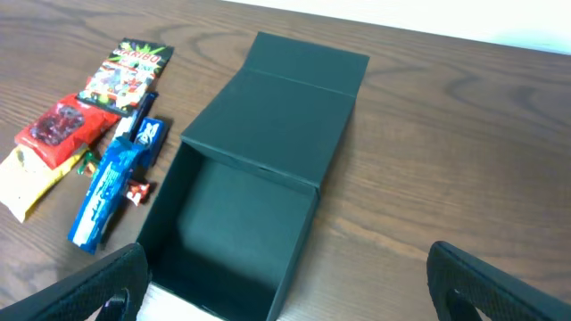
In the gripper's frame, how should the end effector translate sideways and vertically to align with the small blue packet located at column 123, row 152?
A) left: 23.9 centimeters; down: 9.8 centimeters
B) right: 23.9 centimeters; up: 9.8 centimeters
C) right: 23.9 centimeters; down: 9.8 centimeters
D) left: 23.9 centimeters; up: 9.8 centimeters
A

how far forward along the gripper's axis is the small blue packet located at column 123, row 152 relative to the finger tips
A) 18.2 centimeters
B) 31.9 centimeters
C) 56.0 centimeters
B

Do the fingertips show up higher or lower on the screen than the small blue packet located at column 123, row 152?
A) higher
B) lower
B

